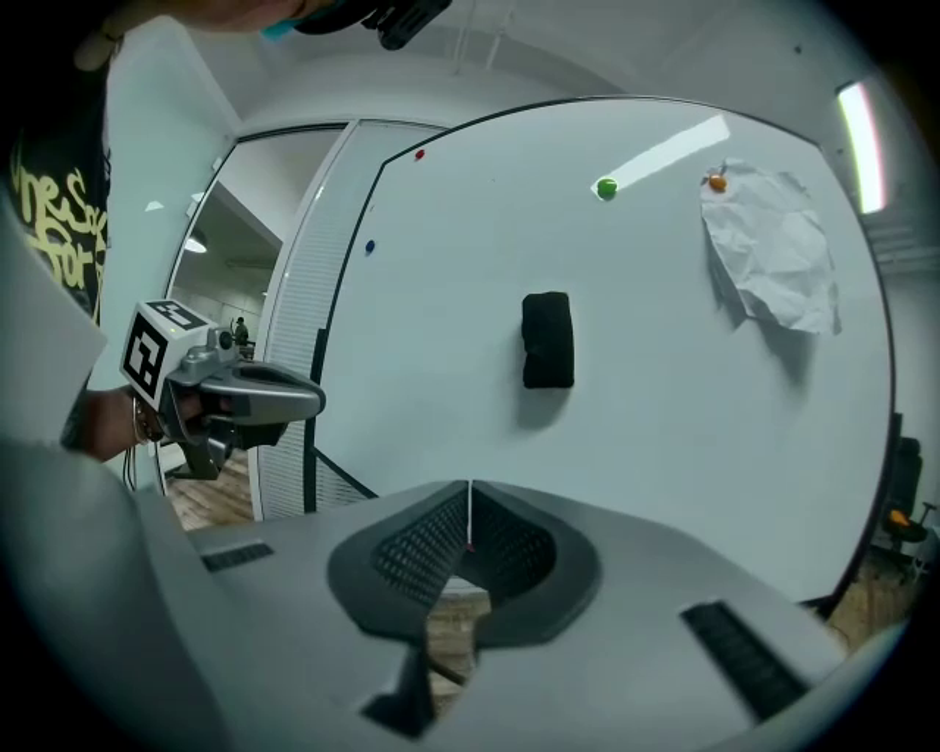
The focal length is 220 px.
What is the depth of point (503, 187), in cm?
31.9
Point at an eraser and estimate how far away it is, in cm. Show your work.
Pixel: (548, 340)
Edge pixels: (523, 340), (573, 340)
Size in pixels = 573 - 523 = 50 px
Real size: about 5.4 cm
Distance = focal length * real size / size in pixels = 220 * 5.4 / 50 = 23.8 cm
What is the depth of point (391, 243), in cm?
43.6
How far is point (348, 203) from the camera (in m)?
0.765
